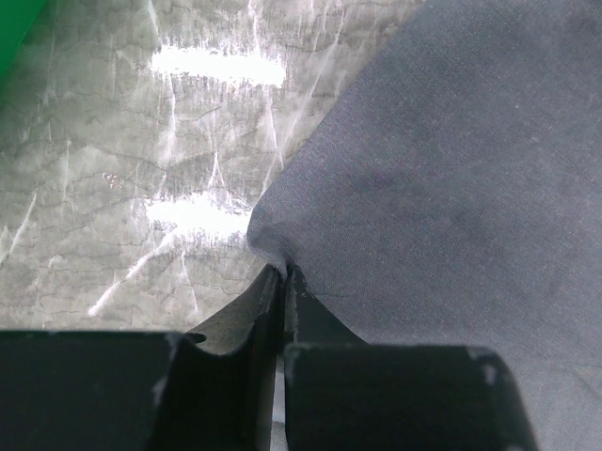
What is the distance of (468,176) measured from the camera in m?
0.131

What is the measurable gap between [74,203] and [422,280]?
0.143 m

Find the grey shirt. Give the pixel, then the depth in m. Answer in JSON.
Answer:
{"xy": [442, 169], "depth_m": 0.131}

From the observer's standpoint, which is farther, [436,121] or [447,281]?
[447,281]

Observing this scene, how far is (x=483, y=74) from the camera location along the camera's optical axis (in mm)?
119

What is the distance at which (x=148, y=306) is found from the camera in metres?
0.163

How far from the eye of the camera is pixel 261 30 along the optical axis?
120mm

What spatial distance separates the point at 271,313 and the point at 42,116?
11.5cm

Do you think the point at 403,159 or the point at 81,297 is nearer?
the point at 403,159

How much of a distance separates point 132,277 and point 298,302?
0.091 metres

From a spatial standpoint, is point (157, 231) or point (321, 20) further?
point (157, 231)

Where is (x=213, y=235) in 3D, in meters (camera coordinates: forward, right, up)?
(0.148, -0.034, -0.003)

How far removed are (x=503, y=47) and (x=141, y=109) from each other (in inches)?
4.85

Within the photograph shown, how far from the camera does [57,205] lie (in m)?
0.147

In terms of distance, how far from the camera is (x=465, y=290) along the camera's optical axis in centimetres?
14.8

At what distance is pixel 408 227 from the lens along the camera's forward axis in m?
0.140

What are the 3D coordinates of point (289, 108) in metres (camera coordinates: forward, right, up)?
(0.129, -0.004, 0.042)

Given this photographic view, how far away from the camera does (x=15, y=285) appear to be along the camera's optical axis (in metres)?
0.163
